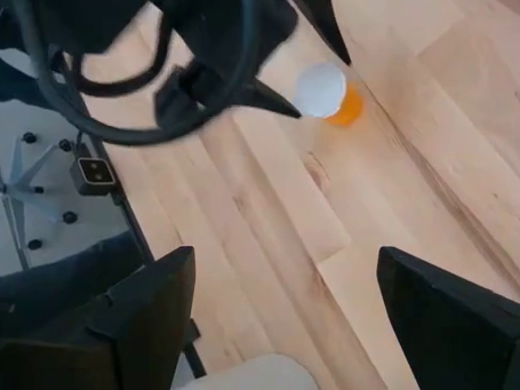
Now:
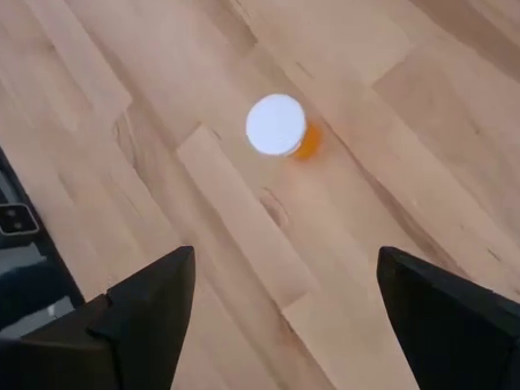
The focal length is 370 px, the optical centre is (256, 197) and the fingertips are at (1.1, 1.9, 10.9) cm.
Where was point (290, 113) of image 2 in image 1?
[331, 78]
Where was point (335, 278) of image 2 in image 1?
[367, 237]
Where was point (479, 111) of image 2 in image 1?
out of view
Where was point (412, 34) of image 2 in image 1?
[462, 6]
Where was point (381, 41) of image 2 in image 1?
[429, 12]
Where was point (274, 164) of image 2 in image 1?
[319, 129]
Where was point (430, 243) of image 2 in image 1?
[461, 209]
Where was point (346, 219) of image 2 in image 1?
[381, 181]
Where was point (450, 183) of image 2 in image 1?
[487, 151]
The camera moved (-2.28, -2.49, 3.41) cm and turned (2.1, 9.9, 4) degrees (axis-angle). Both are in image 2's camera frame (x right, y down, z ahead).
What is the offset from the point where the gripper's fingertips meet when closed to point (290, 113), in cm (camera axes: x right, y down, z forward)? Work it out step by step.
Same point in image 1: (331, 78)
Lens distortion: small
Without the rotation = (331, 78) rotated by (-2.1, -9.9, -4) degrees = (258, 92)
Parallax in x = 258 - 290 = -32 px
Pixels from centre = 258 - 256 = 2 px
Depth = (focal length × move right - pixels from centre × move ahead) / parallax = (370 × (-2.28) - 2 × 3.41) / (-32) = (-843.6 - 6.82) / (-32) = -850.42 / (-32) = 26.6 cm
Right of the camera = (x - centre x) × depth / focal length = (290 - 256) × 26.6 / 370 = 2.4 cm
Down from the camera = (y - centre y) × depth / focal length = (113 - 197) × 26.6 / 370 = -6.0 cm
From the fingertips = (right, down, depth) - fingertips = (2.4, -6.0, 26.6) - (1.1, 1.9, 10.9) = (1.3, -7.9, 15.7) cm
Between the fingers? no
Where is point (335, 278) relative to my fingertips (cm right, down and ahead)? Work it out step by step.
Same point in image 1: (367, 237)
Lens distortion: small
Without the rotation = (367, 237) rotated by (-2.1, -9.9, -4) degrees = (303, 244)
Parallax in y = 244 - 278 = -34 px
Pixels from centre = 244 - 197 = 47 px
Depth = (focal length × move down - pixels from centre × move ahead) / parallax = (370 × (-2.49) - 47 × 3.41) / (-34) = (-921.3 - 160.27) / (-34) = -1081.57 / (-34) = 31.8 cm
Right of the camera = (x - centre x) × depth / focal length = (335 - 256) × 31.8 / 370 = 6.8 cm
Down from the camera = (y - centre y) × depth / focal length = (278 - 197) × 31.8 / 370 = 7.0 cm
From the fingertips = (right, down, depth) - fingertips = (6.8, 7.0, 31.8) - (1.1, 1.9, 10.9) = (5.7, 5.1, 20.9) cm
Between the fingers? no
